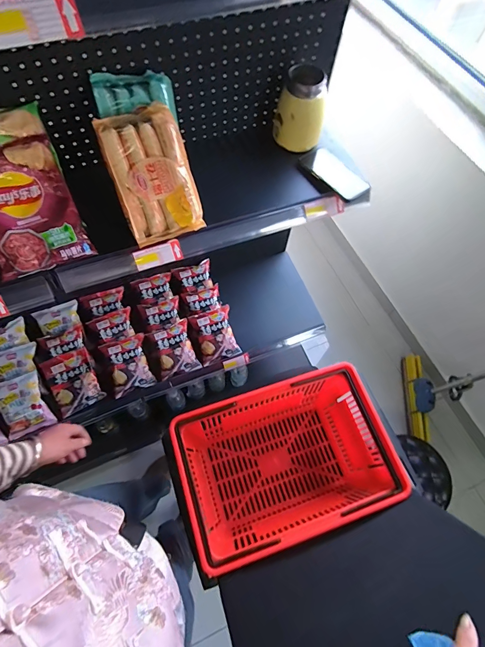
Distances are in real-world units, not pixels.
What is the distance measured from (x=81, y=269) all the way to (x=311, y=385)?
60.1 cm

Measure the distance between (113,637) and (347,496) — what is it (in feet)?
2.201

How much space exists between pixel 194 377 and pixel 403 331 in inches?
39.30

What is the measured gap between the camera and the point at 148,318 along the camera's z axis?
3.697 feet

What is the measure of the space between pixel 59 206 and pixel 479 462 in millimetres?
1722

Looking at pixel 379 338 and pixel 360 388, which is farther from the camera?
pixel 379 338

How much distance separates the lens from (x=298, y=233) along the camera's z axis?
1642 mm

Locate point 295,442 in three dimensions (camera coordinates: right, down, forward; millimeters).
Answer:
(156, 352, 1019)

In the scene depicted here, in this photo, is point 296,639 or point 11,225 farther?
point 11,225

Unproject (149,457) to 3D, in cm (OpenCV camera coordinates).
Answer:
(-37.0, 53.4, 137.6)

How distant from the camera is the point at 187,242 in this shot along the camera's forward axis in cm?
70.0

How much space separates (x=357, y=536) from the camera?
2.295 ft

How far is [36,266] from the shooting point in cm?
62.3

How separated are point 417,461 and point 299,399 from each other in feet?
1.974

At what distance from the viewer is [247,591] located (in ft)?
2.135

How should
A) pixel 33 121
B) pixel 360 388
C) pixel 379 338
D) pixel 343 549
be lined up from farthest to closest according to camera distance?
pixel 379 338 → pixel 360 388 → pixel 343 549 → pixel 33 121

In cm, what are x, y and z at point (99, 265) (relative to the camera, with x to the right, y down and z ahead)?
(-27.6, -11.2, 66.7)

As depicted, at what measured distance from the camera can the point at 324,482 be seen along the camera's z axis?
0.970 m

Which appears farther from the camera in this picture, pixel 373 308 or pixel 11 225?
pixel 373 308

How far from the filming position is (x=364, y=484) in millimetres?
840

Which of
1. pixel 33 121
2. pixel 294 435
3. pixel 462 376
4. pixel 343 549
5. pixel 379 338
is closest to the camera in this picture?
pixel 33 121

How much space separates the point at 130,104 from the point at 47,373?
2.627ft

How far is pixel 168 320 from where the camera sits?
1.130 metres
